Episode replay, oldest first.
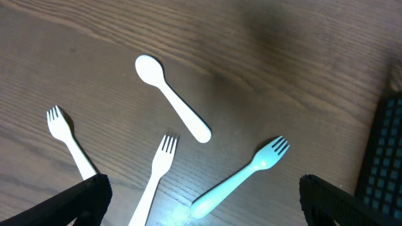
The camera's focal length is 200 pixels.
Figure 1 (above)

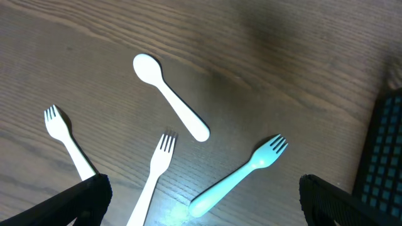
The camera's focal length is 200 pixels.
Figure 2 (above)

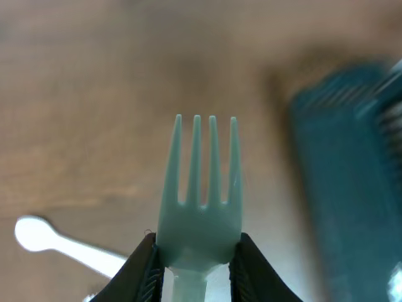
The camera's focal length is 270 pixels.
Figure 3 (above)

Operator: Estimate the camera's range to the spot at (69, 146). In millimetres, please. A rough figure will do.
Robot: About 341 mm from the camera.
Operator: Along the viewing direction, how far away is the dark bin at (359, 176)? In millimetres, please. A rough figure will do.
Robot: Looks like 311 mm.
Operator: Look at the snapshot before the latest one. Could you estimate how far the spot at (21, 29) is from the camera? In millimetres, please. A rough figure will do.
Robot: Roughly 323 mm.
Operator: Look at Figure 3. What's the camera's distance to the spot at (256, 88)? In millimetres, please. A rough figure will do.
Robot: Roughly 337 mm.
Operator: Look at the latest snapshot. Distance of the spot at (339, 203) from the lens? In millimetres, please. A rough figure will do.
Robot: The spot at (339, 203) sits about 307 mm away.
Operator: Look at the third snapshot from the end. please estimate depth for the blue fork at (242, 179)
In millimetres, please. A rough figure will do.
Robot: Depth: 269 mm.
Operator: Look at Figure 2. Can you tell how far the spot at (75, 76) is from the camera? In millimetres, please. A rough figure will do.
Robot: That's 307 mm.
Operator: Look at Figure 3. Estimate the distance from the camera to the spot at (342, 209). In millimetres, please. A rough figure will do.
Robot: It's about 306 mm away.
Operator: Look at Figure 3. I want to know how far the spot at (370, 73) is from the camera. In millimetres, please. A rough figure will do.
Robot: Around 329 mm.
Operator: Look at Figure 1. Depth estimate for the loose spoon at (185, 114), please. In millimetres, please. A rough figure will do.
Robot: Depth: 286 mm.
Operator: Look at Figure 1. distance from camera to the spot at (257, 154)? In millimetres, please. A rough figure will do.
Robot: Somewhere near 267 mm.
